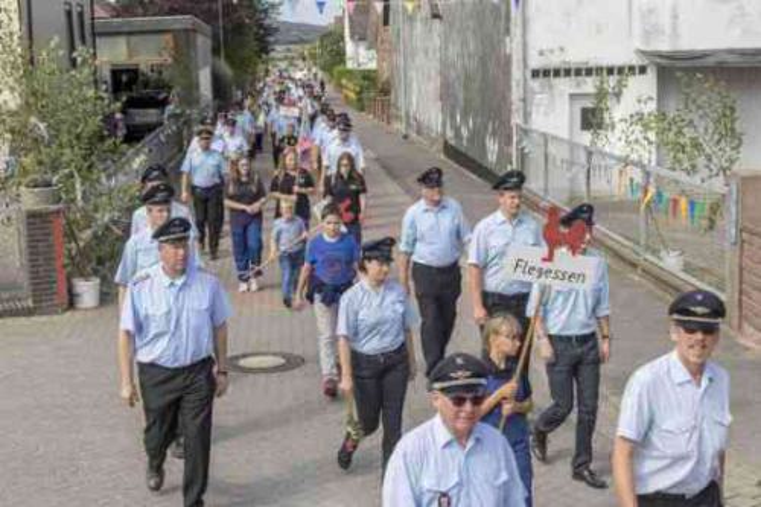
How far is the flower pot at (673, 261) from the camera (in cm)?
1359.4
